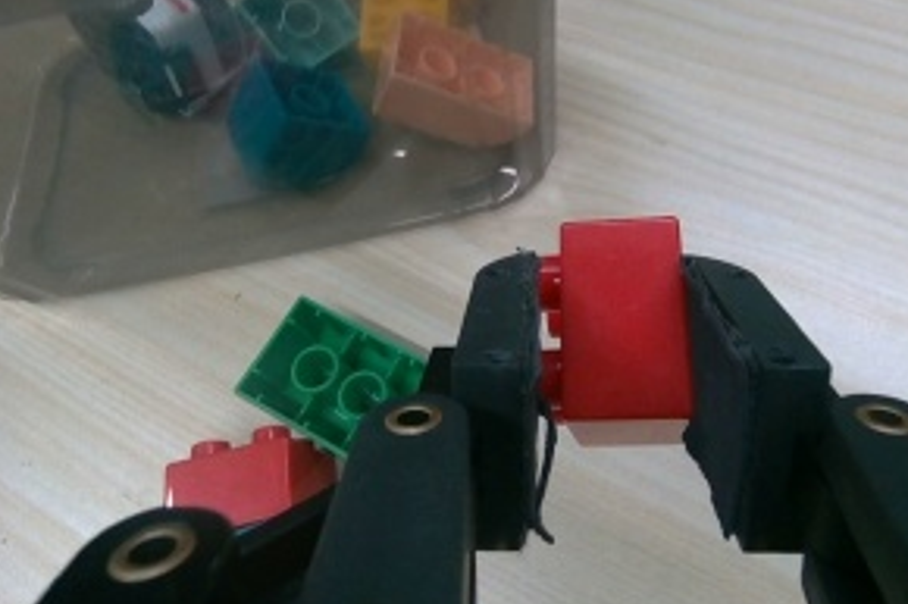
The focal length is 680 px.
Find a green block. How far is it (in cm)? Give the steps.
Position in the image: (330, 367)
Endpoints: (299, 431), (362, 330)
Apparent size = √((362 - 299)² + (431 - 330)²) = 119 px
Physical size ≈ 3.2 cm
Depth = focal length × physical size / apparent size = 680 × 3.2 / 119 = 18.3 cm
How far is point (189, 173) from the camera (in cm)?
24.3
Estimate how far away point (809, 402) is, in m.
0.074
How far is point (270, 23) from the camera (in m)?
0.241
